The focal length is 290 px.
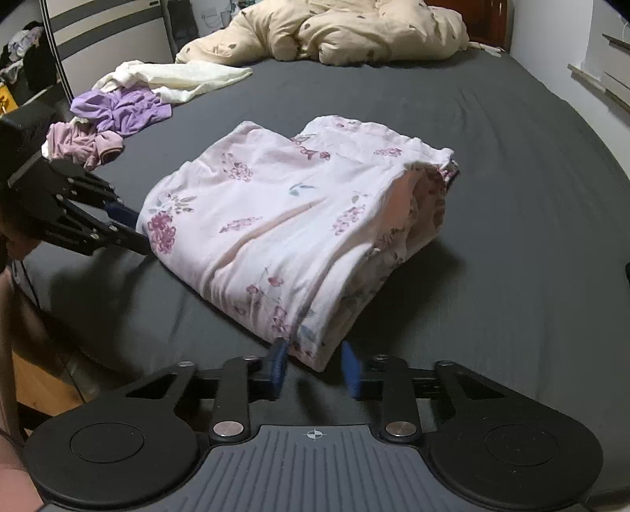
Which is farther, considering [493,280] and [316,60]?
[316,60]

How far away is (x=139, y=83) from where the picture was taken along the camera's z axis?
1.636 ft

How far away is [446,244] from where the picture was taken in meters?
0.249

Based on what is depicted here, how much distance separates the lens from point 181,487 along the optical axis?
0.123 feet

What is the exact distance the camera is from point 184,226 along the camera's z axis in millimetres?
223

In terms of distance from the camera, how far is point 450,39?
25.94 inches

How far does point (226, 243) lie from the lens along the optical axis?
0.197m

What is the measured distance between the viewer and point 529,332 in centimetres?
19.0

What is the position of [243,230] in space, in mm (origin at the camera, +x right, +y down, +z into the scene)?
(-49, -29, 200)

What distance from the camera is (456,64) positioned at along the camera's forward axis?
2.282 feet

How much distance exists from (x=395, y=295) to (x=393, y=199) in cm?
8.8

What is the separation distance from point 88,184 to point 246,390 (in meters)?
0.279

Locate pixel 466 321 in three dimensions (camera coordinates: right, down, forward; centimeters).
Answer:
(11.6, 3.8, 20.3)

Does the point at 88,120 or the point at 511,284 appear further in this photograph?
the point at 88,120

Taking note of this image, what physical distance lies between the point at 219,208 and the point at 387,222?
14.0 cm

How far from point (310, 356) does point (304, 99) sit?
1.569ft

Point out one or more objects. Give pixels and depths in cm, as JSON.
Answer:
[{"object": "white garment", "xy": [177, 79], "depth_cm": 53.4}, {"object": "beige duvet", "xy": [335, 31], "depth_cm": 55.7}]

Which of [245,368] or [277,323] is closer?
[245,368]
